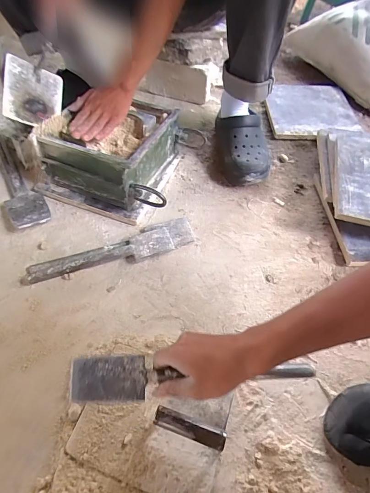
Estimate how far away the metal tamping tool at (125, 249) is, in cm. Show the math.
Edges: (21, 284), (191, 228)
Real size across the line of sight ≈ 35.3 cm
Size in the image = sqrt((191 - 21)^2 + (284 - 228)^2) = 179 px
Focal length ≈ 320 px
Distance from the camera = focal length * real size / size in the image = 320 * 35.3 / 179 = 63.1 cm
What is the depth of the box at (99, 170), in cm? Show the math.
Edges: (35, 159), (179, 159)
Real size across the line of sight ≈ 31.7 cm
Size in the image = 179 - 35 = 144 px
Distance from the camera = focal length * real size / size in the image = 320 * 31.7 / 144 = 70.4 cm
